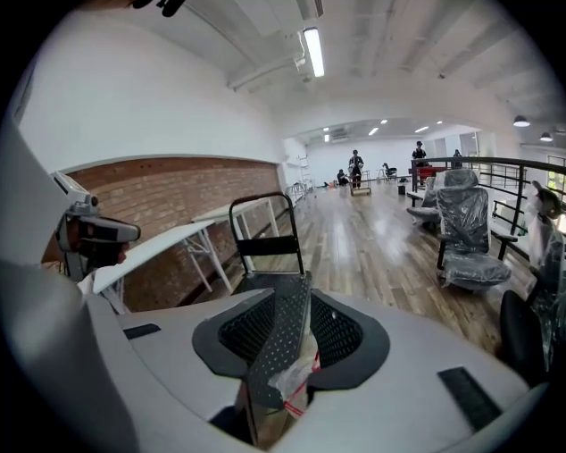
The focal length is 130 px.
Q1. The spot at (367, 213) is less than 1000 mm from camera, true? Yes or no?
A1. no

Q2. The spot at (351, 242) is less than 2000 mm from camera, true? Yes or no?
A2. yes

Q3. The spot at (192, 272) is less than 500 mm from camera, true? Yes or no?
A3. no

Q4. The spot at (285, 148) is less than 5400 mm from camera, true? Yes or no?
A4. yes

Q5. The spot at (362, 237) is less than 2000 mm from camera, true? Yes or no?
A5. yes

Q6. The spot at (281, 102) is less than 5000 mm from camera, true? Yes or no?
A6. yes

